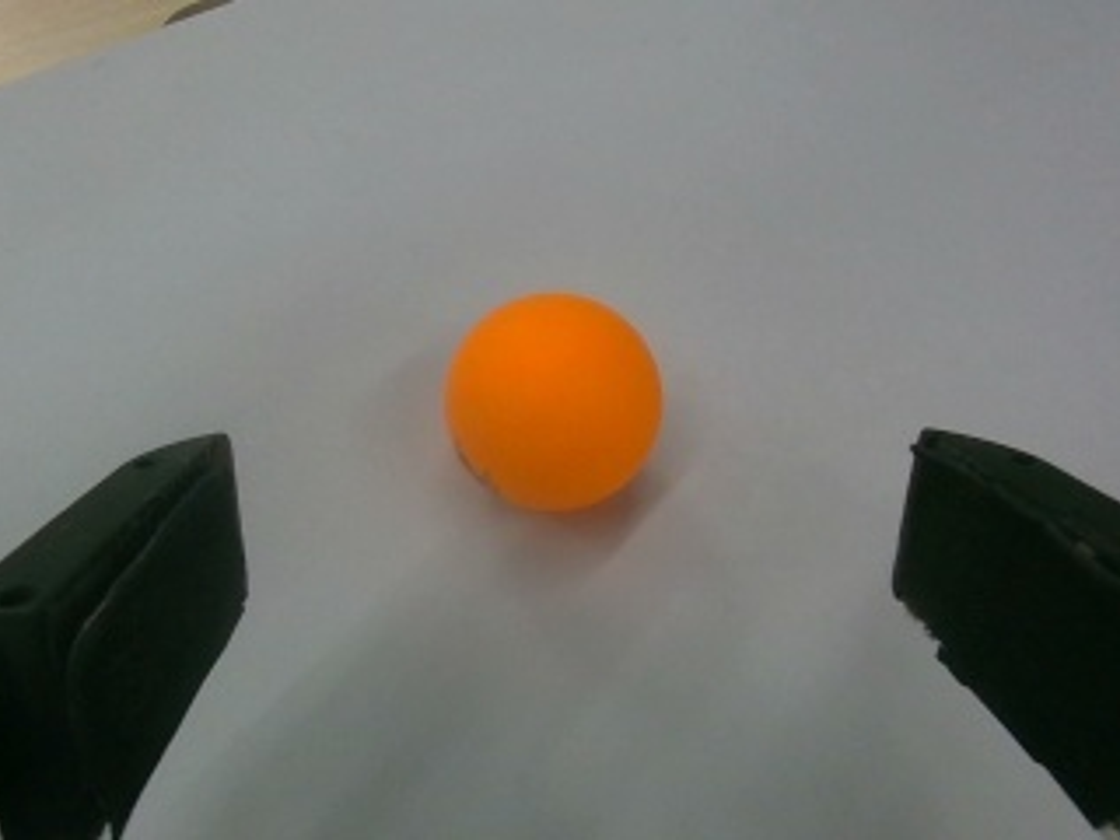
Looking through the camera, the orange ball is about 126 millimetres away.
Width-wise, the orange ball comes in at 37 millimetres.
